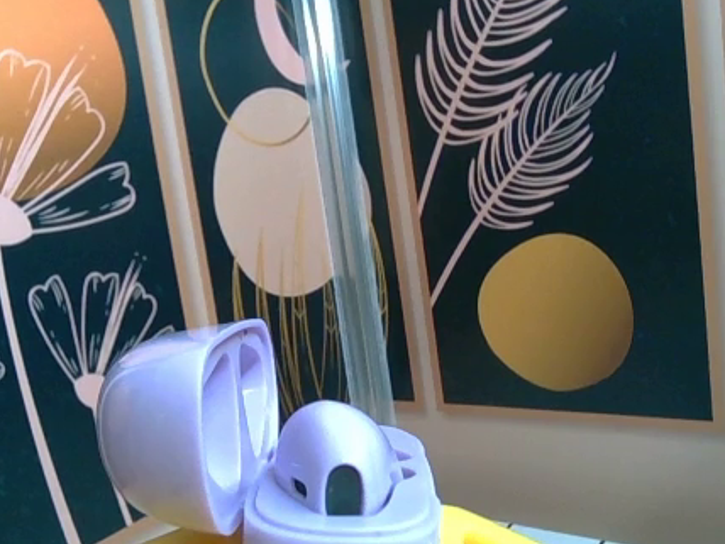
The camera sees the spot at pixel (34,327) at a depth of 54.8 cm.
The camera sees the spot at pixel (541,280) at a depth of 76.6 cm.
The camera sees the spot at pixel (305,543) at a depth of 6.1 cm.
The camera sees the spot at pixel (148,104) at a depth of 65.8 cm.
